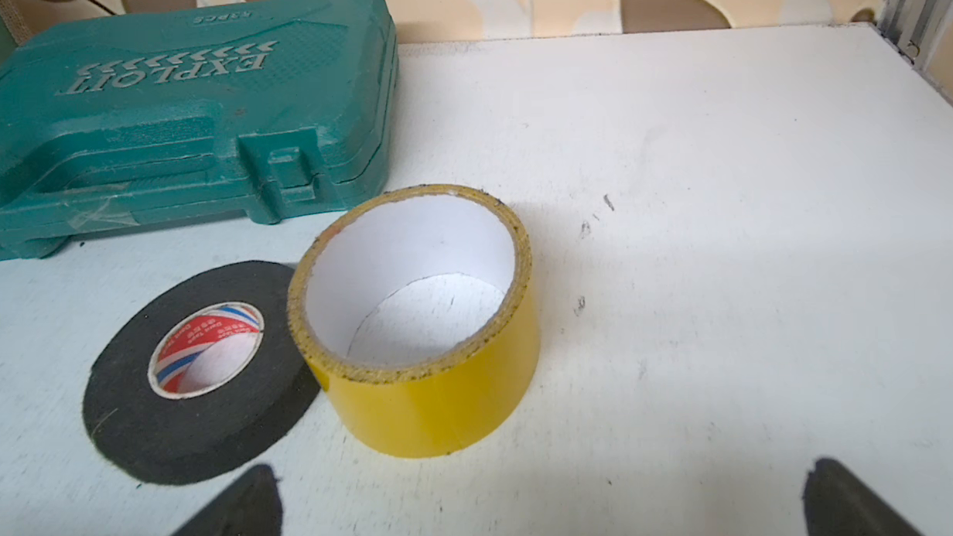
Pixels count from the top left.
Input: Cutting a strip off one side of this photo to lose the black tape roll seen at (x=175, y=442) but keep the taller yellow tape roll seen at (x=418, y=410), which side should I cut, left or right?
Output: left
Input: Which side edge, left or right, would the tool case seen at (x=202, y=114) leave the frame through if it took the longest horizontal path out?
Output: right
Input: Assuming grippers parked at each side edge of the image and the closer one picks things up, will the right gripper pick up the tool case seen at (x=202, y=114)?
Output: no
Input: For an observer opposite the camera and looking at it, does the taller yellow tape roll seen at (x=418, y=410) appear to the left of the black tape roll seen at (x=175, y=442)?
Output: yes
